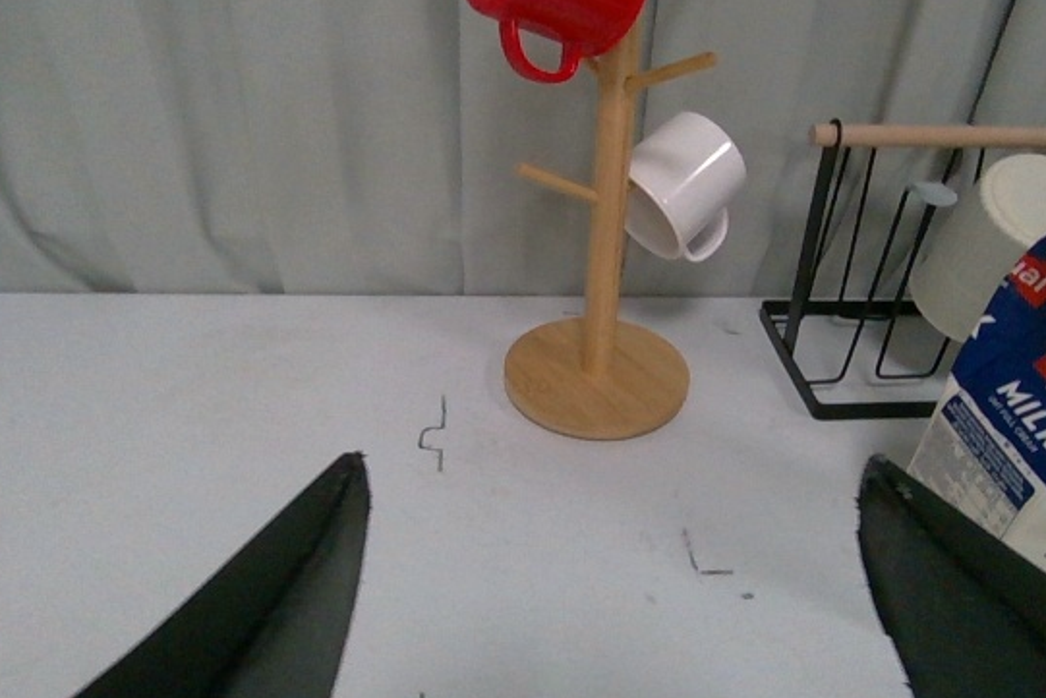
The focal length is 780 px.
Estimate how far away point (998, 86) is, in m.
0.523
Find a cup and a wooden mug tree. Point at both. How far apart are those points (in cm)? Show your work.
Cup: at (689, 171), depth ~ 46.3 cm
Wooden mug tree: at (594, 378), depth ~ 52.2 cm
Offset across the image ~ 14.0 cm
Depth offset = 52.2 - 46.3 = 5.9 cm
Straight-line distance = sqrt(offset across the image**2 + depth offset**2) = sqrt(14.0**2 + 5.9**2) = 15.2 cm
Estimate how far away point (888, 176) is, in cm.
54.5
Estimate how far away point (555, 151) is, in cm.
53.9
